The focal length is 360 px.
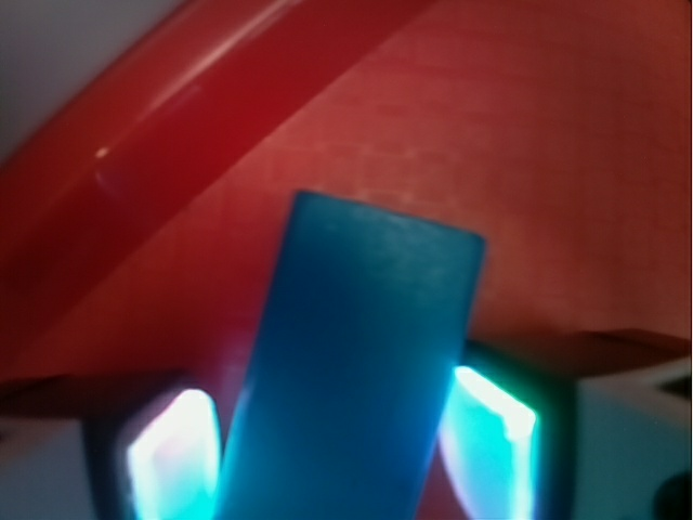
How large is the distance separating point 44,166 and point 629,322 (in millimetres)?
133

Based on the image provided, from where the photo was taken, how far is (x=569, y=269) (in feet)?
0.275

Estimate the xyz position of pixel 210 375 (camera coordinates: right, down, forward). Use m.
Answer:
(-0.028, 0.026, 0.084)

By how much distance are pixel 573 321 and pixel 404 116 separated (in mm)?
64

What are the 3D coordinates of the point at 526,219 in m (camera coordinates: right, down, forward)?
(0.047, -0.011, 0.084)

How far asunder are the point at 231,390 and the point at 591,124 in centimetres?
11.0

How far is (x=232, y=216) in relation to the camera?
3.31 inches

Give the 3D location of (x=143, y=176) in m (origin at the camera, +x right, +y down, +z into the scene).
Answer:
(-0.037, -0.018, 0.070)

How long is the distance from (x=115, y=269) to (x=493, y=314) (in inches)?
3.58

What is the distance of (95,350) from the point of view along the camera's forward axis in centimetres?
8.4

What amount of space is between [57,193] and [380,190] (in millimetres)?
65

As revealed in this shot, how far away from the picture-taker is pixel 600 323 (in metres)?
0.084

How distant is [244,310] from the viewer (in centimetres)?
8.4

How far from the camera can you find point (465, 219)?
0.274 ft

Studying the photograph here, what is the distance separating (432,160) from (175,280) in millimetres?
67

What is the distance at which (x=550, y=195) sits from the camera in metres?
0.084

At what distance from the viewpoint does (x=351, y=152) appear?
84mm

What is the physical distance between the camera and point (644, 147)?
0.084 metres
